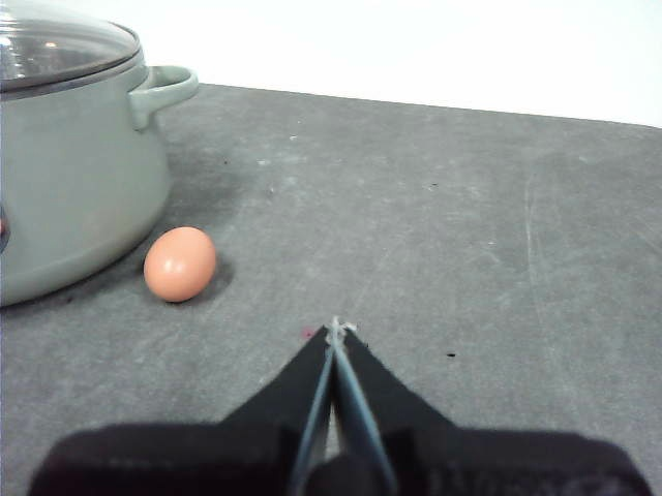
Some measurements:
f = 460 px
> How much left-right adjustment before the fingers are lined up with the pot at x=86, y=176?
left 14.8 centimeters
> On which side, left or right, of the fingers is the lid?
left
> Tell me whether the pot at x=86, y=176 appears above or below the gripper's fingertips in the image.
above
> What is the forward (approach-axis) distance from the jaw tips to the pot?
15.6 centimeters
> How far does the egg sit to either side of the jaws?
left 9.9 centimeters
